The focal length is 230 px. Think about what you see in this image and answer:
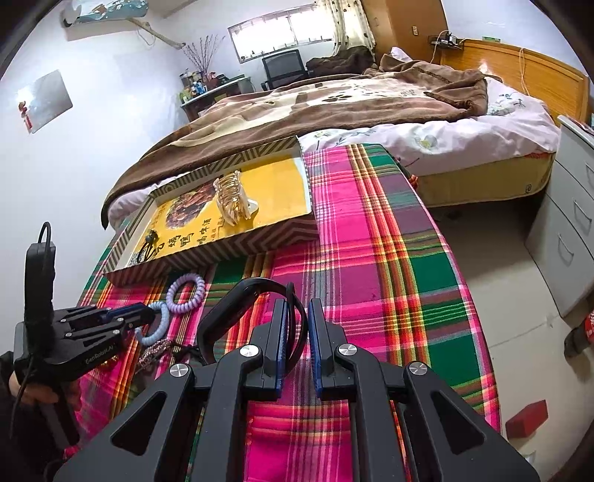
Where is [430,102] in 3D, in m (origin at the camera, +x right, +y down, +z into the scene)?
(0.517, -0.560, 0.622)

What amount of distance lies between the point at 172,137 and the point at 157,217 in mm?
780

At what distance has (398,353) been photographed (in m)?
0.134

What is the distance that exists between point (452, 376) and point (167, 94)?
2766 mm

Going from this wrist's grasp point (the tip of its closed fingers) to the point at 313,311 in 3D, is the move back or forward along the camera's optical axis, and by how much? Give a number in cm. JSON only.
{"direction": "back", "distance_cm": 2.5}

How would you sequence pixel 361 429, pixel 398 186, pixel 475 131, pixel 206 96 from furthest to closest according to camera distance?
pixel 206 96
pixel 475 131
pixel 398 186
pixel 361 429

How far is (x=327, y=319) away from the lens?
169mm

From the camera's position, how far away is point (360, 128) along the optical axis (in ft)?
1.820

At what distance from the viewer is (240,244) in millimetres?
223

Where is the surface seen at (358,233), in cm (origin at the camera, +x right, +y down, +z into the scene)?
(6.3, -1.6, 22.0)

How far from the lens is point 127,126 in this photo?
1297 millimetres

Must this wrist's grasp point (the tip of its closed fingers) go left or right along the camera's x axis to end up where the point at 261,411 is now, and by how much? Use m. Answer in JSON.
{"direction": "left", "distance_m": 0.025}

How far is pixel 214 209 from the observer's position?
32.2 cm

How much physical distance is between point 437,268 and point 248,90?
2676 mm

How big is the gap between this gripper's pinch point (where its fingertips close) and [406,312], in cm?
8.7

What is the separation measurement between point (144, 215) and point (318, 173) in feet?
1.109

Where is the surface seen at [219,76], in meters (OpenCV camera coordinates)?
(-0.874, -1.998, 1.991)

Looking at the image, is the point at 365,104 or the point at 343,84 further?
the point at 343,84

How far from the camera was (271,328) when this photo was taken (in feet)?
0.300

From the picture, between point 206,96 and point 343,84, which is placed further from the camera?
point 206,96

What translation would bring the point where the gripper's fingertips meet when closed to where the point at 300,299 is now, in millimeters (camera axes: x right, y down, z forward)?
(4, 5, 59)

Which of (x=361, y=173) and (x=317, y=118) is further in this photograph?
(x=317, y=118)

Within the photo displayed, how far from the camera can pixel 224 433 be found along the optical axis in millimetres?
39

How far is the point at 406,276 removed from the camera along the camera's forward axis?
0.564ft

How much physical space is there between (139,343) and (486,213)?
1.215 m

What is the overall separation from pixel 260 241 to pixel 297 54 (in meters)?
2.659

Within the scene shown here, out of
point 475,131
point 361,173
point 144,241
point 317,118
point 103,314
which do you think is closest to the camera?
point 103,314
